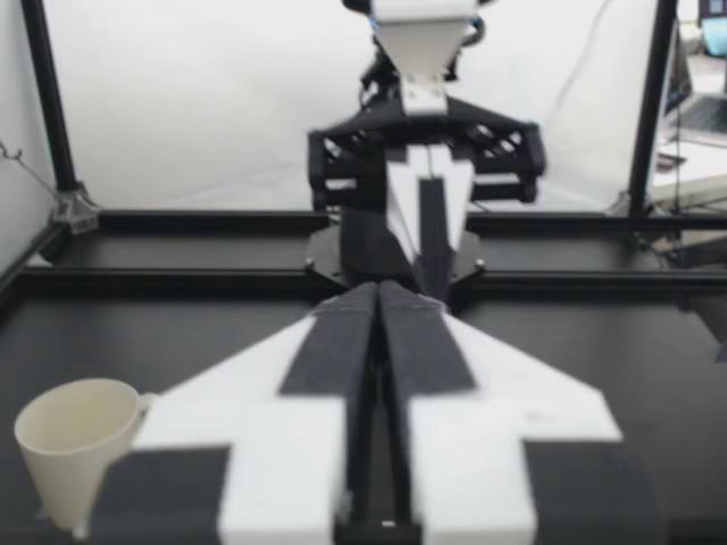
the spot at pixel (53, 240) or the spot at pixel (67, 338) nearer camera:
the spot at pixel (67, 338)
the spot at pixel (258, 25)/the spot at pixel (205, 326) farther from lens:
the spot at pixel (258, 25)
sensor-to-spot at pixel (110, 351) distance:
66.0 centimeters
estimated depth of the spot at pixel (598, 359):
64.9 centimeters
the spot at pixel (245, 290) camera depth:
76.8 centimeters
